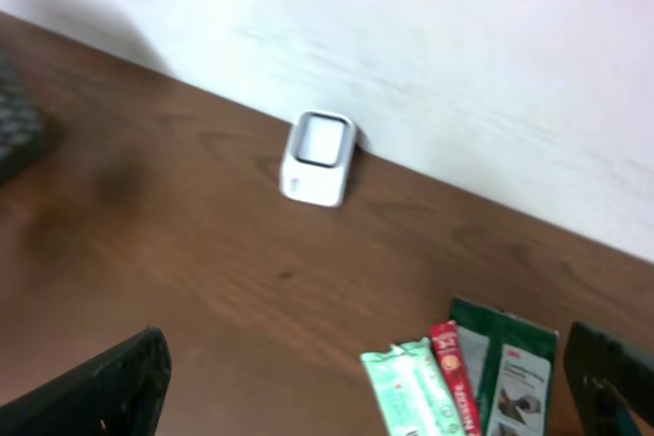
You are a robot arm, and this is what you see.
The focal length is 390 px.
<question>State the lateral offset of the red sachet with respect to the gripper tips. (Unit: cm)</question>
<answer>right 10.3cm</answer>
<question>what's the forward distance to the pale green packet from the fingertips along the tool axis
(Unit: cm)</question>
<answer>23.8cm</answer>
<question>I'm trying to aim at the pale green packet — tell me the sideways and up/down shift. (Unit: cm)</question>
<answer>right 6.0cm, down 29.5cm</answer>
